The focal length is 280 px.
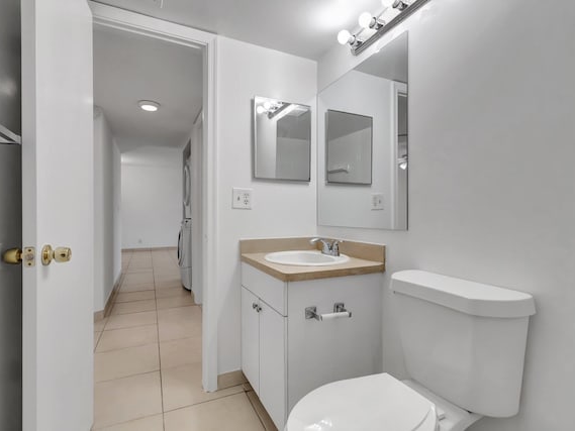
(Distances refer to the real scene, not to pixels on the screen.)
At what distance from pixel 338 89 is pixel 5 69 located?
4.91 feet

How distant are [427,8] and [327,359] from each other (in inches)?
61.7

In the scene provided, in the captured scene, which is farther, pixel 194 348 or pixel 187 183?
pixel 187 183

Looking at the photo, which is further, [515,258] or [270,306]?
[270,306]

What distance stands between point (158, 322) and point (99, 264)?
78cm

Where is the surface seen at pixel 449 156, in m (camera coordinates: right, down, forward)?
(0.64, -0.23, 1.11)

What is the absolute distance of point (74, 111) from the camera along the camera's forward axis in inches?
39.2

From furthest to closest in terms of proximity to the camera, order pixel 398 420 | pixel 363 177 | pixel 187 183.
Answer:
1. pixel 187 183
2. pixel 363 177
3. pixel 398 420

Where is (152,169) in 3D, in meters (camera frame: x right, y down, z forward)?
(-3.26, -1.12, 6.62)

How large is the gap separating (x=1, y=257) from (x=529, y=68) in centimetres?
161

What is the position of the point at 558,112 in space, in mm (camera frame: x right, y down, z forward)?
(769, -293, 806)

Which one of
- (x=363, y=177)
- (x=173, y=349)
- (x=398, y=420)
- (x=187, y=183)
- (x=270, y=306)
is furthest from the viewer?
(x=187, y=183)

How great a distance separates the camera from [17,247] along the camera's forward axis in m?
0.80

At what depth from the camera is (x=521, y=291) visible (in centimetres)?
89

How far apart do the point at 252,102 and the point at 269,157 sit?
353mm

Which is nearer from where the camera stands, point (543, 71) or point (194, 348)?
point (543, 71)

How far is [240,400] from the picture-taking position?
1528mm

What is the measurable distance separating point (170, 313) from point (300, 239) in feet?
6.04

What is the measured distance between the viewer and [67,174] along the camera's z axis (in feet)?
3.03

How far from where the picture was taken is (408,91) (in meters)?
1.28

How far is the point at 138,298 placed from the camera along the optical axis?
3.29 metres

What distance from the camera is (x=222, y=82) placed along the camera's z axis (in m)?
1.63

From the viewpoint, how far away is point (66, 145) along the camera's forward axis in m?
0.91
